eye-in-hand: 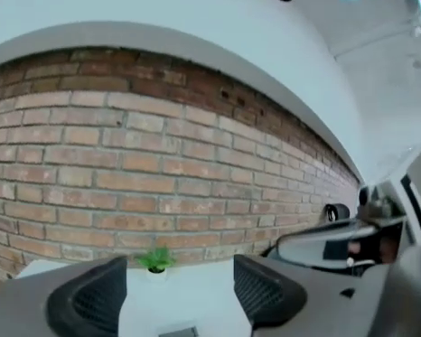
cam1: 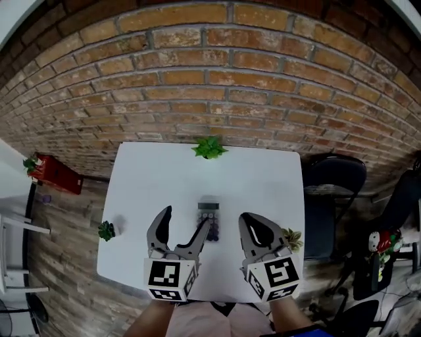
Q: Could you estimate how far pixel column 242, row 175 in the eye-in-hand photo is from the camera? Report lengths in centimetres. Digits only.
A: 52
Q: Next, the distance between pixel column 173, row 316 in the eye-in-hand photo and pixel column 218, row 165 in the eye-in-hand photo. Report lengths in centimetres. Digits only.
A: 45
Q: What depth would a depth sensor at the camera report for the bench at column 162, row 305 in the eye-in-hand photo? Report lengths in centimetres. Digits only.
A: 21
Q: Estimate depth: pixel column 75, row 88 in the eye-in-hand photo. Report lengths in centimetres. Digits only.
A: 26
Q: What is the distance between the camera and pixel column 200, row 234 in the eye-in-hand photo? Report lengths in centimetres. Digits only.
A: 42
